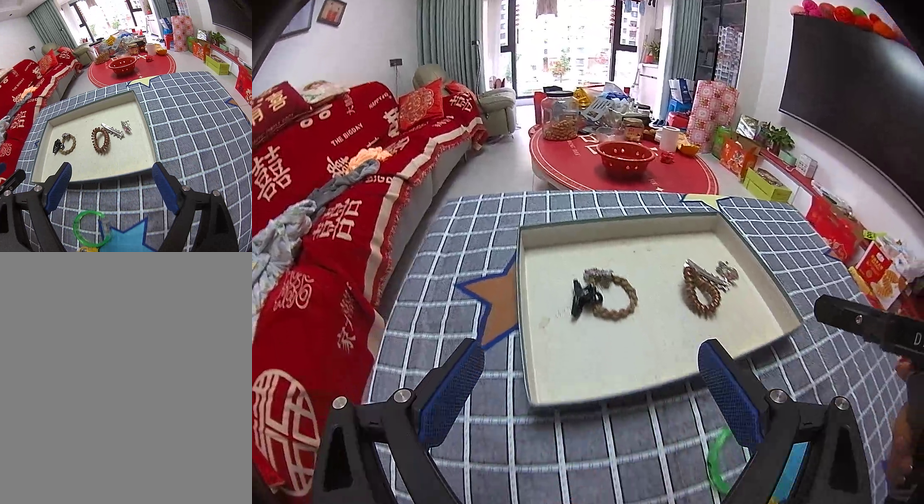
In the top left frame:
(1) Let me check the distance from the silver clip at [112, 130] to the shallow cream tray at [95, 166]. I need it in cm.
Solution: Approximately 9.0 cm.
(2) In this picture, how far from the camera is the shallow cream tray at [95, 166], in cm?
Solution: The camera is 22.9 cm from the shallow cream tray at [95, 166].
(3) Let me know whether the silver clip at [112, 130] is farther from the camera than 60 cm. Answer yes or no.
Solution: no
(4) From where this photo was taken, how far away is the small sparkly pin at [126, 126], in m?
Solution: I'd say 0.273 m.
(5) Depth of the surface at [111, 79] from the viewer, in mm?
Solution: The depth is 710 mm.
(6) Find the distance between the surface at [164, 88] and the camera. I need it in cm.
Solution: Around 34.0 cm.
